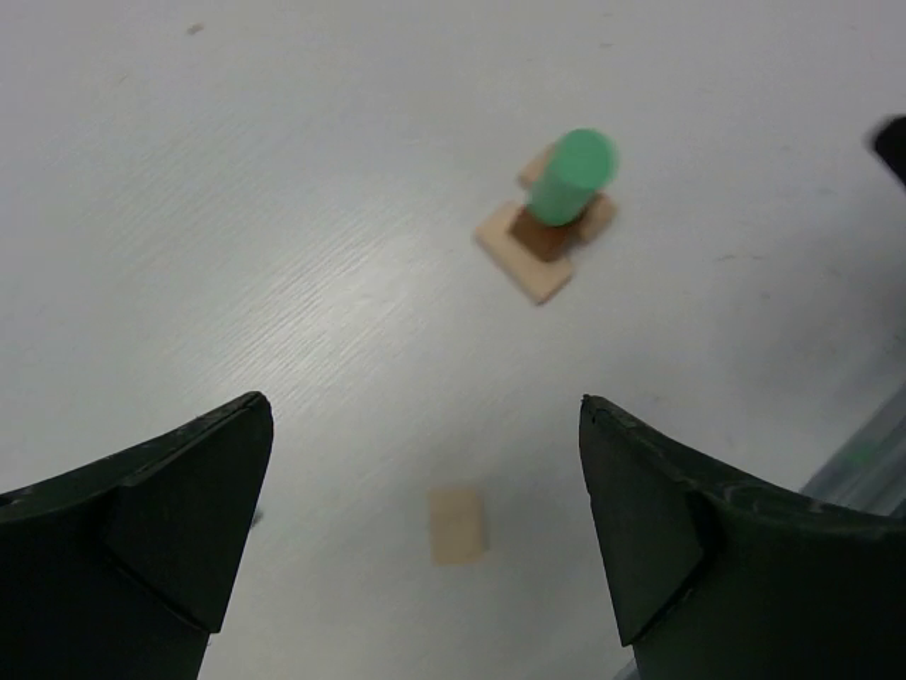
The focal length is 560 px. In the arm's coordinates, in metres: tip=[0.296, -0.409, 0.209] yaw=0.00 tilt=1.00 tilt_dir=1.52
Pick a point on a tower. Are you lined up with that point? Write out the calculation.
Tower: pixel (545, 241)
Where the gripper would land, going straight down: (415, 407)
Gap right in the image ≈ 0.076 m
Gap up in the image ≈ 0.097 m
Image right, in the arm's axes = (cos(yaw), sin(yaw)) = (cos(0.00), sin(0.00)) = (1.000, 0.000)
Image up, in the arm's axes = (-sin(yaw), cos(yaw)) = (0.000, 1.000)
Move = gap right × image right + gap up × image up = 0.076 × (1.000, 0.000) + 0.097 × (0.000, 1.000) = (0.076, 0.097) m
New position = tip + move = (0.296, -0.409) + (0.076, 0.097) = (0.372, -0.312) m
Distance to move = √(0.076² + 0.097²) = 0.123 m
Lined up (within 0.02 m)? 0.123 ≥ 0.02, so no
